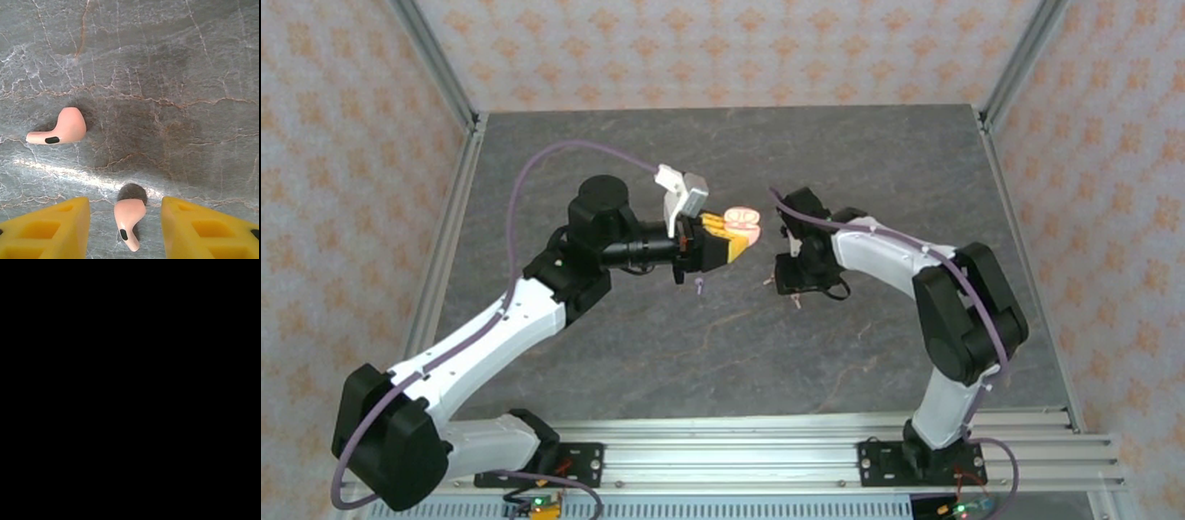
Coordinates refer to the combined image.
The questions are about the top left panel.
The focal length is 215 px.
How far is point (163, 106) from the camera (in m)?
0.100
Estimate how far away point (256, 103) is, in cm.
9.5
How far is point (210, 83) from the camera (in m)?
0.095
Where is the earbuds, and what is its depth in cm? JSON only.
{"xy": [59, 129], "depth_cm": 9.6}
